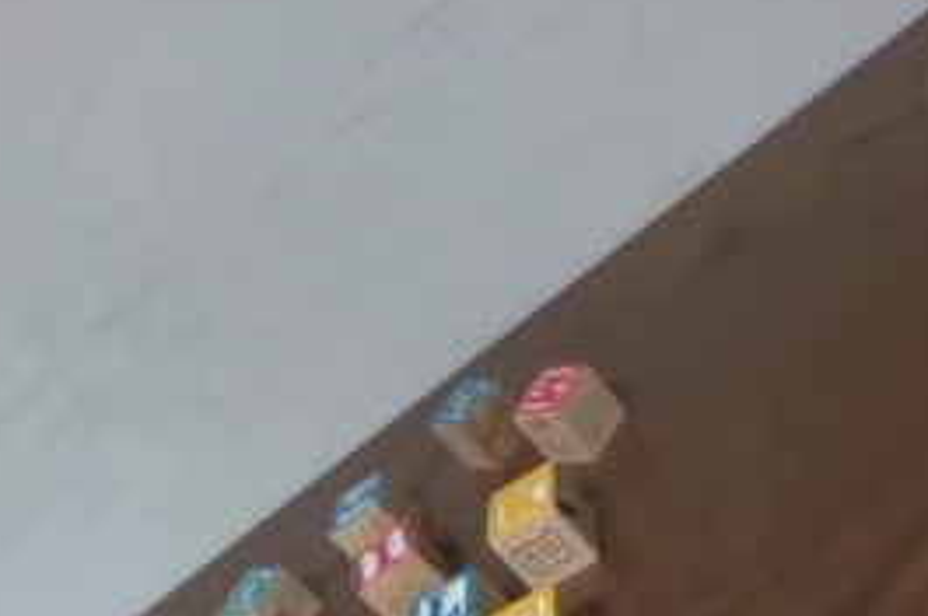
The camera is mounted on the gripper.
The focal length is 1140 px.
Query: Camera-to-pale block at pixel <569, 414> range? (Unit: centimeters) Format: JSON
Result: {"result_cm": 46.3}
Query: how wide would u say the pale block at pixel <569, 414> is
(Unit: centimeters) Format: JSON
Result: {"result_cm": 3.8}
